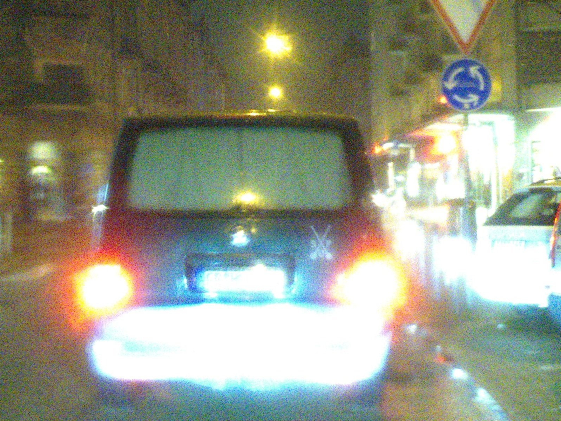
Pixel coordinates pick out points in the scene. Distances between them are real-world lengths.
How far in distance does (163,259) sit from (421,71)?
7.06 m

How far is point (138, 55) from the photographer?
6147 cm

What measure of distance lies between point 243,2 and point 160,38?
71.0 m

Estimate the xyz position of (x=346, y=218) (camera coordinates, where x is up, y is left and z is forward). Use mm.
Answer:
(-43, -387, 7000)

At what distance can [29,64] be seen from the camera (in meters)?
47.1

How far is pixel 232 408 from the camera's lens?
23.0 feet

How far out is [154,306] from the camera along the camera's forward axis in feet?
22.8

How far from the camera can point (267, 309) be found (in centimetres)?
693

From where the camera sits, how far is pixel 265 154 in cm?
709

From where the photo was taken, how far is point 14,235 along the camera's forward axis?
22.3 m

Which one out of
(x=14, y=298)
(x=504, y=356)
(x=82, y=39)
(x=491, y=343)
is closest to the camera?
(x=504, y=356)

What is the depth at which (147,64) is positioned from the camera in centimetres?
6335

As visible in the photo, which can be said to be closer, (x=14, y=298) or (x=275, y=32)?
(x=275, y=32)

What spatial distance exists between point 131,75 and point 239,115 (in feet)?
186

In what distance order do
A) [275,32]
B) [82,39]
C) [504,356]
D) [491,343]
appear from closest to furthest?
[275,32] < [504,356] < [491,343] < [82,39]

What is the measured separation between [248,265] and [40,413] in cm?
203

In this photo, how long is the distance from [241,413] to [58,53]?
138ft

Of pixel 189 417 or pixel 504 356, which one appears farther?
pixel 504 356

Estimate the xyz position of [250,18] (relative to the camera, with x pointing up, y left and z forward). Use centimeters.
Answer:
(109, 17, 689)

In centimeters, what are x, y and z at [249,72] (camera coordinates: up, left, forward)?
(79, 18, 691)

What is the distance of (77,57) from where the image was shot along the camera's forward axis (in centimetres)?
4776

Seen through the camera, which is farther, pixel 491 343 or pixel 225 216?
pixel 491 343

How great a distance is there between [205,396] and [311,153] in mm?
1543
